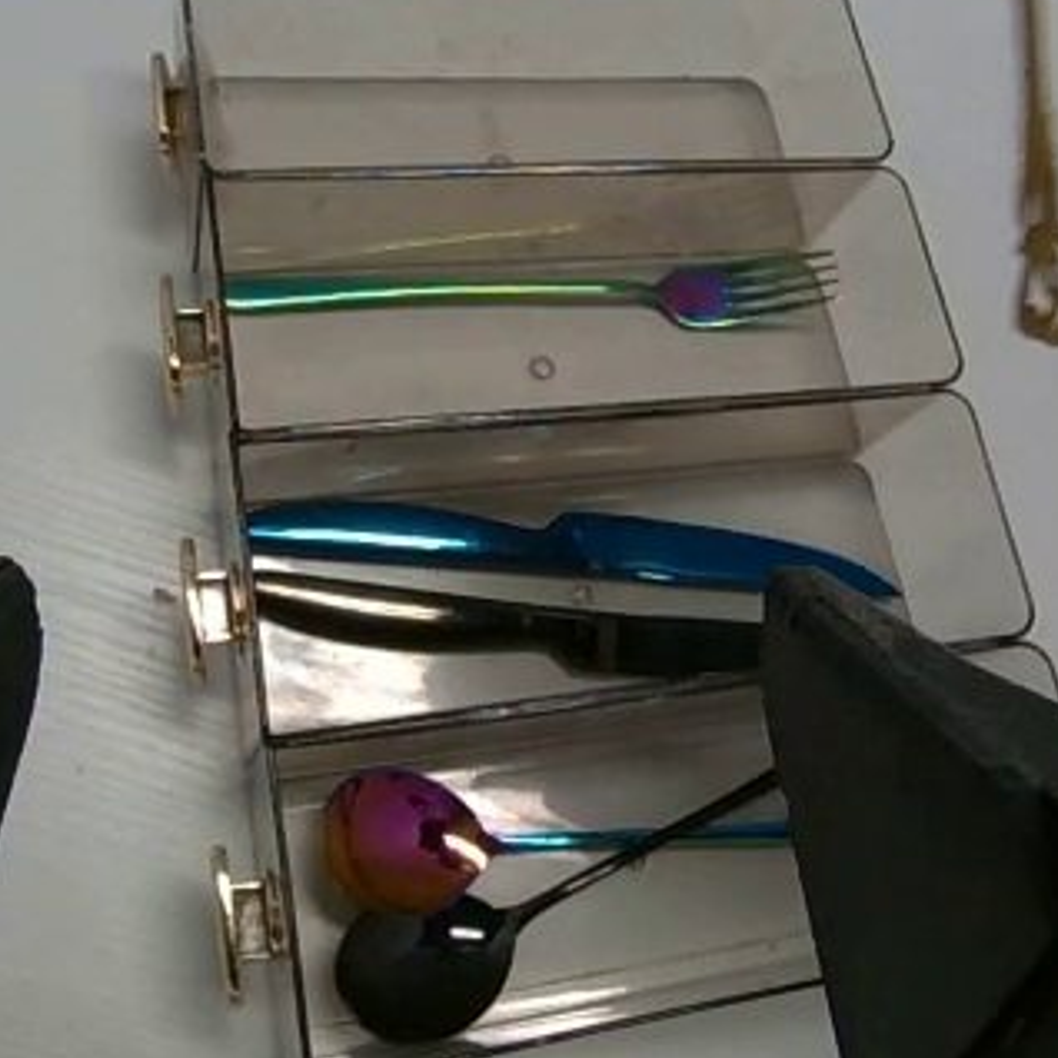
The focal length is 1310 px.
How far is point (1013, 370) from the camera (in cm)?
48.0
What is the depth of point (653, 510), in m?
0.427
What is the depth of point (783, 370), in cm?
45.8
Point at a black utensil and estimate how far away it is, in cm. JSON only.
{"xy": [484, 617], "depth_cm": 40.1}
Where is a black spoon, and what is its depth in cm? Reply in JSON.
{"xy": [427, 969], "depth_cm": 34.0}
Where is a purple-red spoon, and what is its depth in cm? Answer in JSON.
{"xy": [390, 833], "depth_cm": 34.5}
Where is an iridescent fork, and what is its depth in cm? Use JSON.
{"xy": [533, 291], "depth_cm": 44.7}
